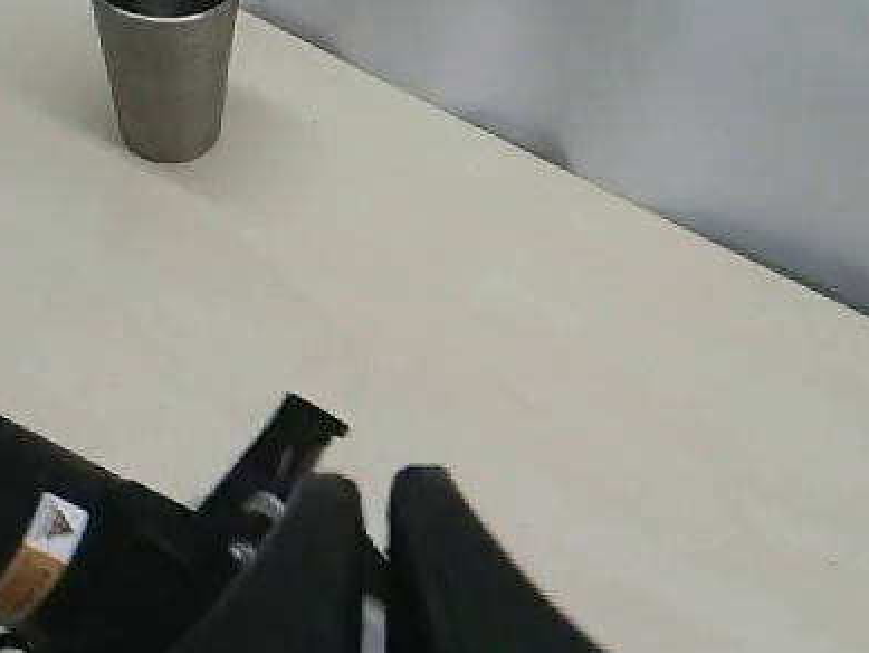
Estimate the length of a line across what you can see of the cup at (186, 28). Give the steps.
Physical span ≈ 7.7 cm
Edges: (103, 51), (235, 15)
Span in pixels = sqrt((235 - 103)^2 + (51 - 15)^2) = 137 px
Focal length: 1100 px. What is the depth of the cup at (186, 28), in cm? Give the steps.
Depth = focal length * physical span / span in pixels = 1100 * 7.7 / 137 = 61.8 cm
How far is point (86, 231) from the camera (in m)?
0.648
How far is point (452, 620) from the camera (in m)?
0.083
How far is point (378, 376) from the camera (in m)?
0.612
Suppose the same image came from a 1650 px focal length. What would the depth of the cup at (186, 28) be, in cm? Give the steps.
Depth = focal length * physical span / span in pixels = 1650 * 7.7 / 137 = 92.7 cm
